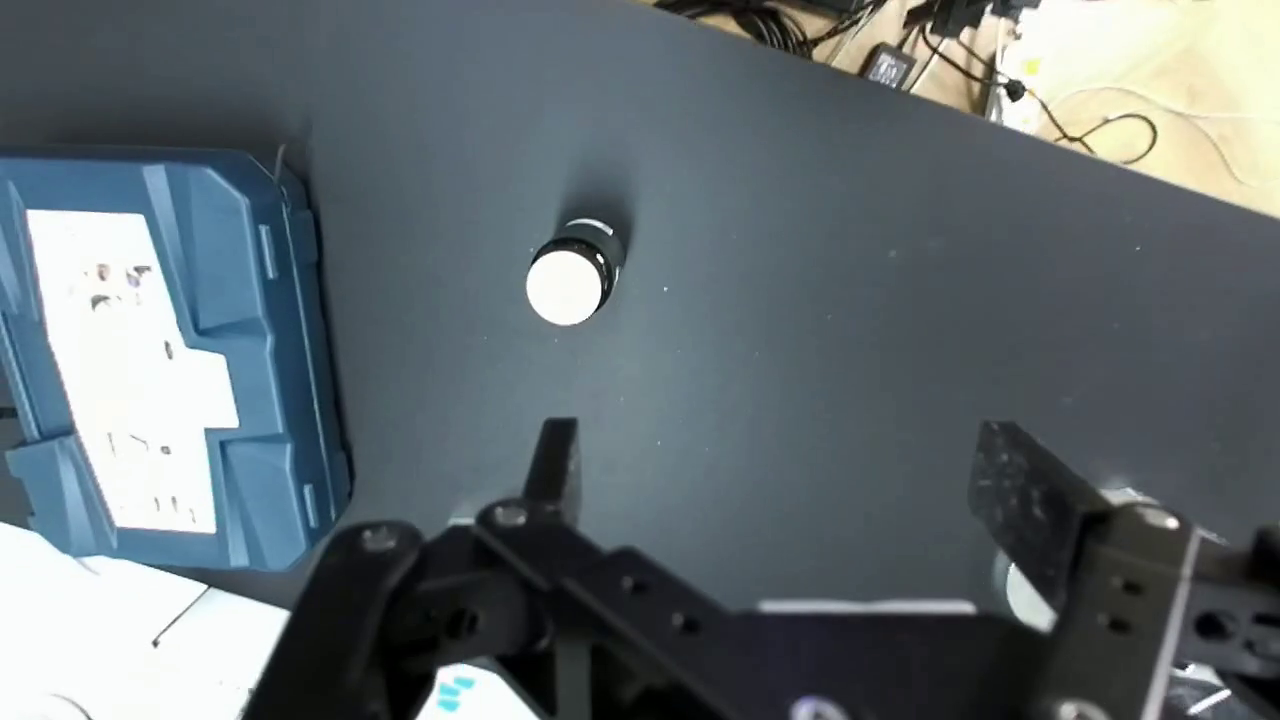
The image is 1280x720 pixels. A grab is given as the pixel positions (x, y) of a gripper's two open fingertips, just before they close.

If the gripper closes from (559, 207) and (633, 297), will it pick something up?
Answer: No

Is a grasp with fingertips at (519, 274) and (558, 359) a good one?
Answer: No

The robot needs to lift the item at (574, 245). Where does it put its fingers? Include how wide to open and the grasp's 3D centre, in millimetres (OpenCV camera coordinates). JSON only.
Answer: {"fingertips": [[526, 245], [614, 304]], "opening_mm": 78, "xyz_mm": [-55, -66, 546]}

